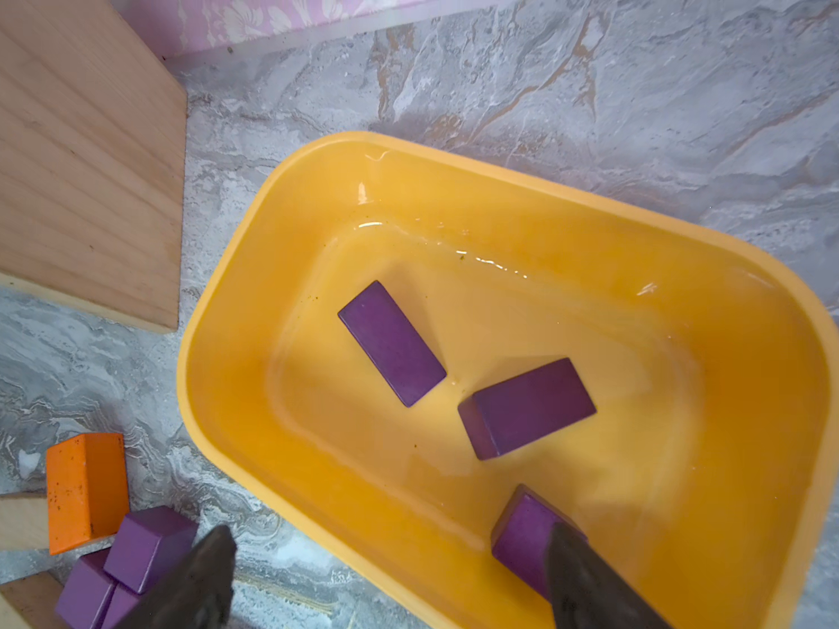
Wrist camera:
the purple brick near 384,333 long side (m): 0.063
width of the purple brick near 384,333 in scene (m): 0.029
